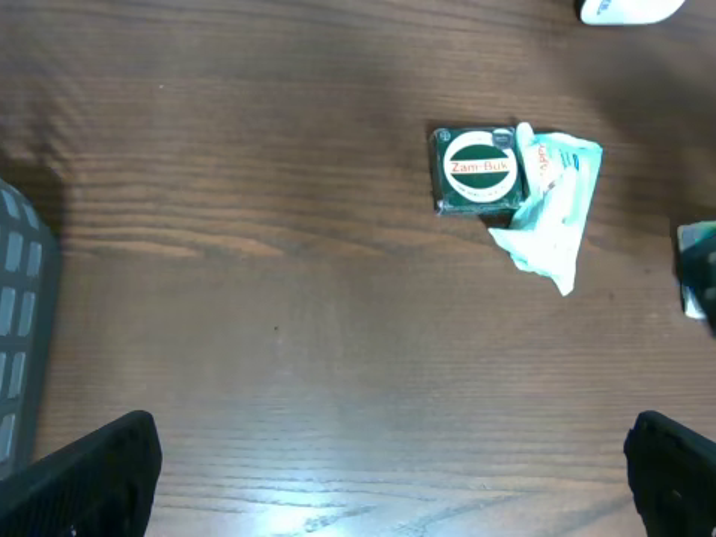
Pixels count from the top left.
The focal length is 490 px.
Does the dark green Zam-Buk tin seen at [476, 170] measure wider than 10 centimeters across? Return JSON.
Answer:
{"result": false}
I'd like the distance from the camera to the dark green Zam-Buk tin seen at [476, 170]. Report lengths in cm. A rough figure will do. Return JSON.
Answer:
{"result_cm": 36}
